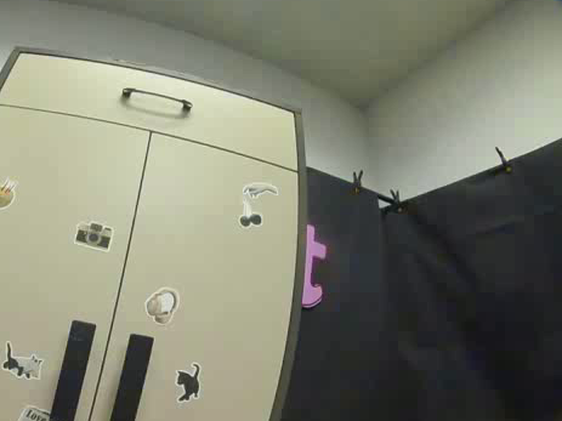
Q1. What's the depth to pixel (345, 40) in millimetres?
A1. Approximately 2259 millimeters

Q2. Is pixel (348, 226) farther from the camera than pixel (170, 208), or is it the other way around?
A2. Pixel (348, 226)

Q3. What is the distance between pixel (348, 226) and pixel (352, 391), measured point to point in millimetres?
A3. Approximately 583 millimeters

